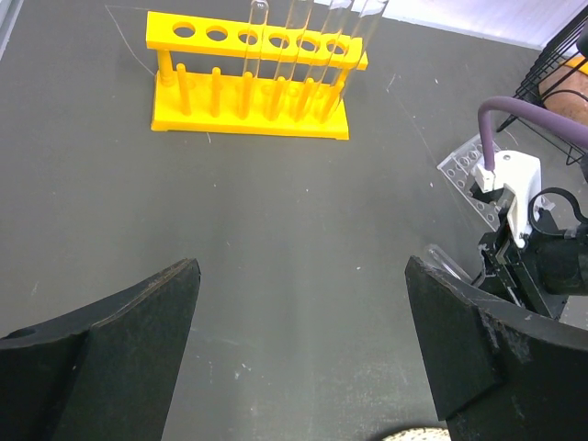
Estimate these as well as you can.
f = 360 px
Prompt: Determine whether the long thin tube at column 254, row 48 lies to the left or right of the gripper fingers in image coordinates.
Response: left

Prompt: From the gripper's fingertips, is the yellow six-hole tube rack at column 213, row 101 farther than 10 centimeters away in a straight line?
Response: yes

